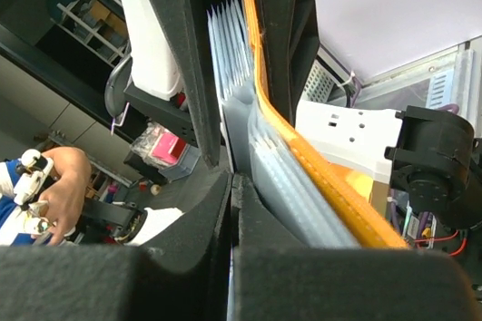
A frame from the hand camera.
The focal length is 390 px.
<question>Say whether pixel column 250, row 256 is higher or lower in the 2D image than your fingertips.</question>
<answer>Lower.</answer>
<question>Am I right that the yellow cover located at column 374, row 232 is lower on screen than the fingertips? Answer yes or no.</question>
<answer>Yes.</answer>
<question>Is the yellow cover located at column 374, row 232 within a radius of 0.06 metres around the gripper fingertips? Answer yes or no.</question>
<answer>No.</answer>
